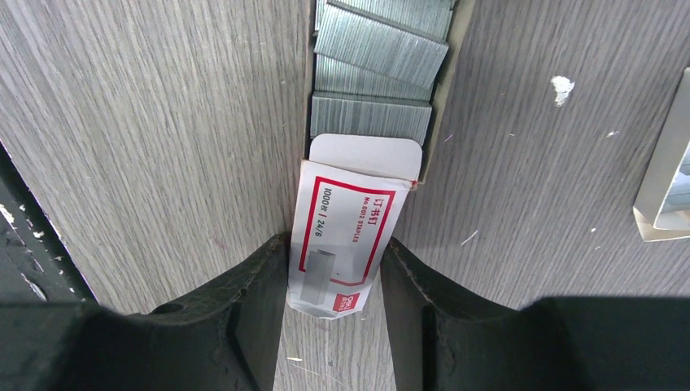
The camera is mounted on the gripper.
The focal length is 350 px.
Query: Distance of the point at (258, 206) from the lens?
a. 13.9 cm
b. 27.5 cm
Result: a
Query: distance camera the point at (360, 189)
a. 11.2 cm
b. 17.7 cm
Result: a
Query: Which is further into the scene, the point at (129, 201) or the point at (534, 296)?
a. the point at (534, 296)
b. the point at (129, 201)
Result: a
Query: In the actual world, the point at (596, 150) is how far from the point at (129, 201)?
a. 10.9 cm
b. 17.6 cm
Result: b
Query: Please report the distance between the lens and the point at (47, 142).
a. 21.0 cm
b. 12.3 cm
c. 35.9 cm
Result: b
